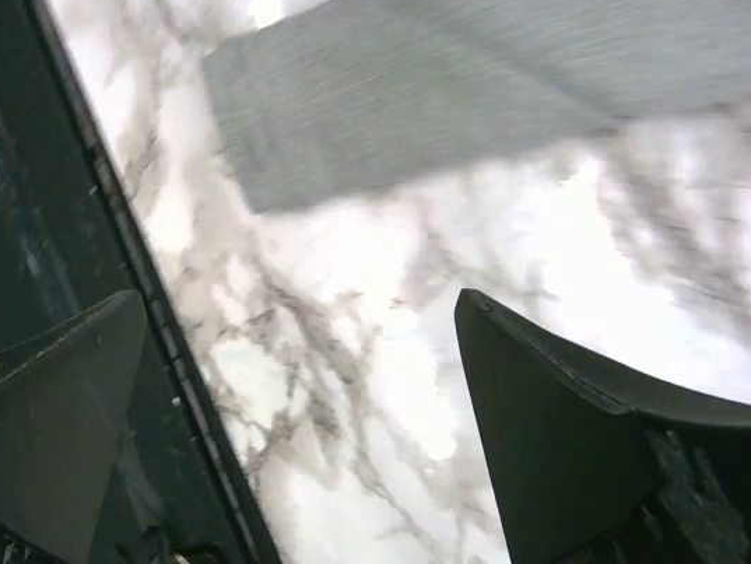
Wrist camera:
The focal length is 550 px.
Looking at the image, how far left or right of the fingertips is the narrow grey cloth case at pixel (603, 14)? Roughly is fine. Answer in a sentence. To be in line with the narrow grey cloth case at pixel (603, 14), the fingertips should slide 12 cm right.
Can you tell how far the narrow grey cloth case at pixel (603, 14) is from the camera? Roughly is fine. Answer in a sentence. The distance from the camera to the narrow grey cloth case at pixel (603, 14) is 21 cm.
